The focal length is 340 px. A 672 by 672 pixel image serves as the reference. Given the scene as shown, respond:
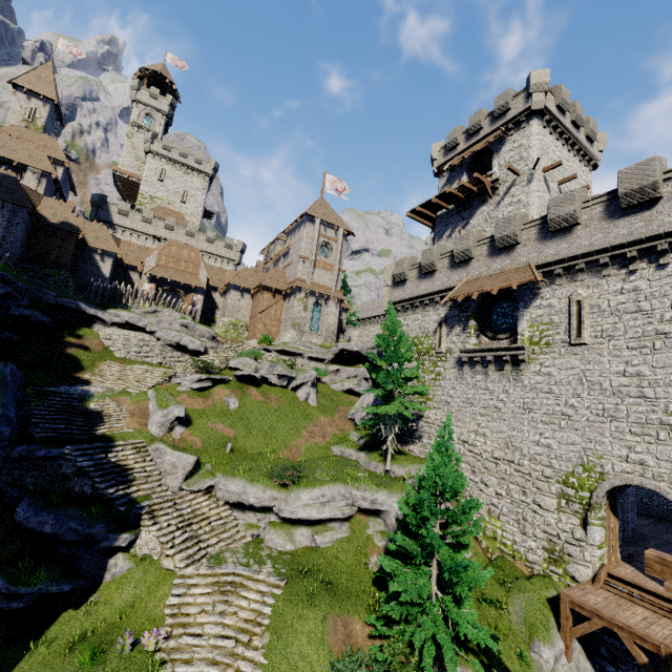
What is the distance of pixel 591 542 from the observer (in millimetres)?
14070

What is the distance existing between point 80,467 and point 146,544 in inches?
180

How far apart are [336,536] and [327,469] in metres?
3.17

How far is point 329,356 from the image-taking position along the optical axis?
36562 millimetres

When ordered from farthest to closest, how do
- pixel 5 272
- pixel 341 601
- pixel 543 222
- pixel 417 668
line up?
pixel 5 272 → pixel 543 222 → pixel 341 601 → pixel 417 668

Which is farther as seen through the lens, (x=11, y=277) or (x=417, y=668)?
(x=11, y=277)

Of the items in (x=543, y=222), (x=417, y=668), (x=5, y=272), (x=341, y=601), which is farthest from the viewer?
(x=5, y=272)

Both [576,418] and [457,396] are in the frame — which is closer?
[576,418]

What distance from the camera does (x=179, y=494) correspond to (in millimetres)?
16938

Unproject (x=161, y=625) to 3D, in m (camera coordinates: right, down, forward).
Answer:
(-6.26, 10.35, 12.02)

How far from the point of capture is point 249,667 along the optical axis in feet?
35.2

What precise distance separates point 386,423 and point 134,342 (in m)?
21.1

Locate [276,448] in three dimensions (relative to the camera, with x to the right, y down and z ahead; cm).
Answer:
(-400, 761, 2264)

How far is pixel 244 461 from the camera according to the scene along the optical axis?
66.4ft

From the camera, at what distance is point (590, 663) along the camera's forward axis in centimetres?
1251

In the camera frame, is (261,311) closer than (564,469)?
No

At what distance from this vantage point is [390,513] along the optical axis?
16266 mm

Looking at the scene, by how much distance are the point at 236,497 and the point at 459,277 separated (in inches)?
739

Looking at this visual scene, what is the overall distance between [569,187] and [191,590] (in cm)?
3720

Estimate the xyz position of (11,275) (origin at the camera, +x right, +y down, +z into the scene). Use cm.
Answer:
(-2253, -419, 2330)

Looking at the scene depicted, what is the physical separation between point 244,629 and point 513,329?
18887 millimetres

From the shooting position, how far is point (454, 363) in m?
22.0

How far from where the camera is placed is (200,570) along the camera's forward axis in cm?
1342
